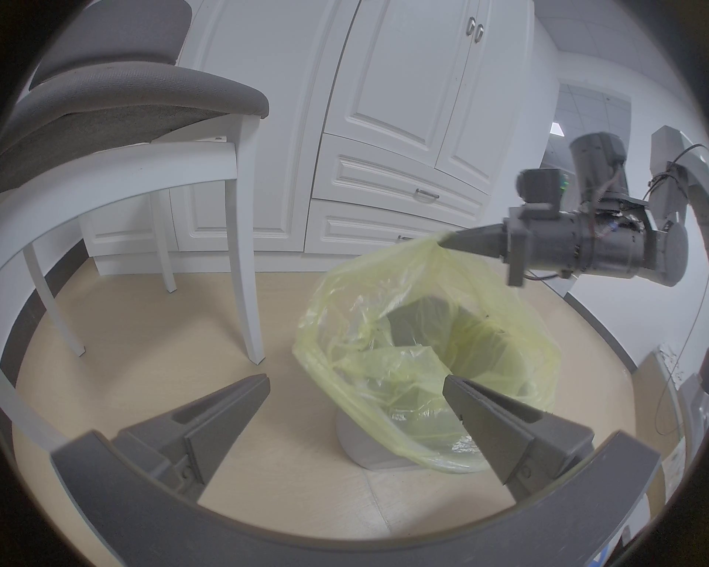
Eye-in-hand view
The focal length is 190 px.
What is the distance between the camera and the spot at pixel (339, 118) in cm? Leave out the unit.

40.5

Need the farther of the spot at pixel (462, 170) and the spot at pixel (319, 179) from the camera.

spot at pixel (462, 170)

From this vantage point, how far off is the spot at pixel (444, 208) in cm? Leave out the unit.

68.7

